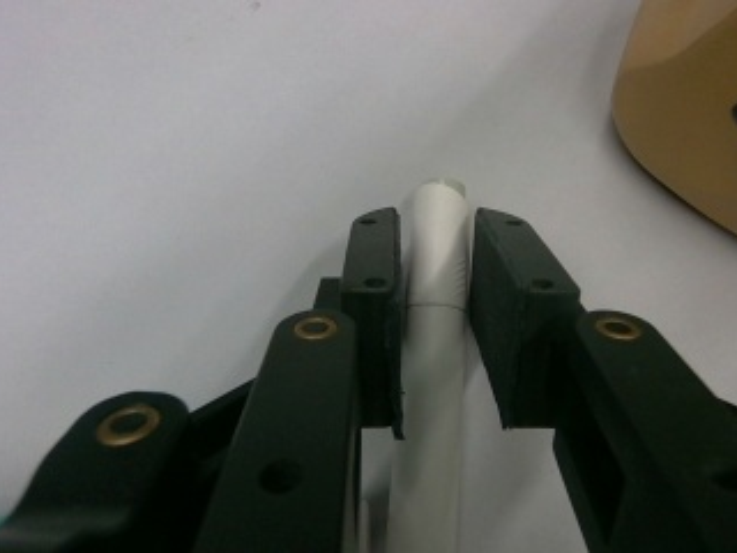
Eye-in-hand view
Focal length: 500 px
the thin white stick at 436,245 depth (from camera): 9.7cm
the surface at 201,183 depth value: 12.0cm
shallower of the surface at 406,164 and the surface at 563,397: the surface at 563,397
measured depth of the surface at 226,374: 10.6cm
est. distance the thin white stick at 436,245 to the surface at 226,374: 5.1cm
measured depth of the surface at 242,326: 10.9cm
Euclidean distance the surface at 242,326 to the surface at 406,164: 5.3cm
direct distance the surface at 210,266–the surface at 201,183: 2.1cm
